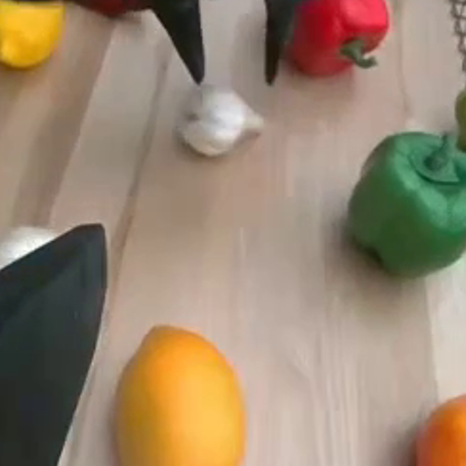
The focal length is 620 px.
Would the robot find the white garlic bulb @ (222,123) narrow enough for its fingers, which open to 10 centimeters? (Y/N) Answer: Y.
In terms of the image's left and right, which way does the green pepper @ (421,193) go to reach the white garlic bulb @ (222,123)? Answer: Left.
To head to the green pepper @ (421,193), should the red pepper @ (340,27) move down or up in the image? Answer: Down.
Is the red pepper @ (340,27) to the right of the green pepper @ (421,193) or to the left of it, in the image? Answer: Left.
Using the green pepper @ (421,193) as the anchor, which vertical direction in the image is the white garlic bulb @ (222,123)? Answer up or down. Answer: Up.
